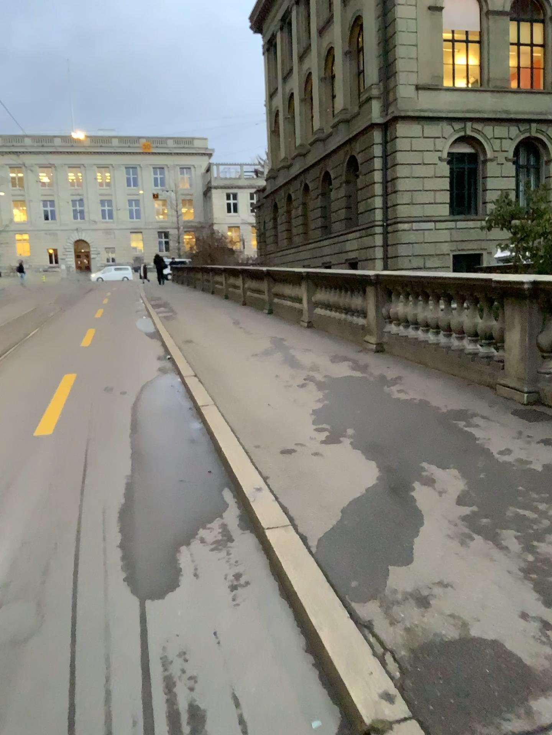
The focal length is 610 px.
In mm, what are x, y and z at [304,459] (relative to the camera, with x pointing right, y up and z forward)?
(206, -688, 4207)

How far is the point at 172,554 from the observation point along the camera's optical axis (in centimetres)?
312

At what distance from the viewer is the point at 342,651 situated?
7.18 feet

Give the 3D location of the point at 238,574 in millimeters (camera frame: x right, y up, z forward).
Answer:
(-172, -1023, 2912)

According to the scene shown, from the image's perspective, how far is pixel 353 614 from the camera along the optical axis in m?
2.40

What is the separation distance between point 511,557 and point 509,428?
203cm

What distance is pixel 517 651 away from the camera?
2.12 meters

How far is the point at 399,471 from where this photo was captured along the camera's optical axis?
12.7 feet

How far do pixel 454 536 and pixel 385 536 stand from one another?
1.08ft

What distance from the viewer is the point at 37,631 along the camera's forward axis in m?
2.51

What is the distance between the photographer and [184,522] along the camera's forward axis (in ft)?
11.5

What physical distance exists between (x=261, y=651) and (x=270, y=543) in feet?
2.67

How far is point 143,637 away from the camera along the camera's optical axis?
2.44 metres

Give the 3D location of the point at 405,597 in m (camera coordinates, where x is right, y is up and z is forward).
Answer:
(0.53, -0.96, 2.48)

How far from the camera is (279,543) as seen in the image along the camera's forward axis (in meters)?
3.07

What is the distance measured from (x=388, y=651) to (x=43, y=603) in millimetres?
1539
